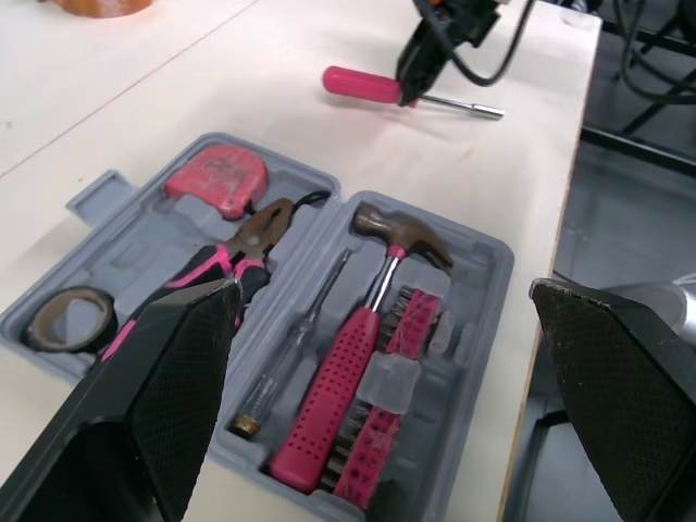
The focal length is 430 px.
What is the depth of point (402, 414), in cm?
22.3
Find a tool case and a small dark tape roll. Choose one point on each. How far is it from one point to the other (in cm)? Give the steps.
Tool case: at (146, 234), depth ≈ 28.1 cm
Small dark tape roll: at (39, 337), depth ≈ 23.0 cm
Difference across the image ≈ 6.8 cm
Depth difference = 28.1 − 23.0 = 5.1 cm
Distance = √(difference across the image² + depth difference²) = √(6.8² + 5.1²) = 8.5 cm
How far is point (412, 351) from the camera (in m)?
0.244
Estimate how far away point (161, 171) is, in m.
0.303
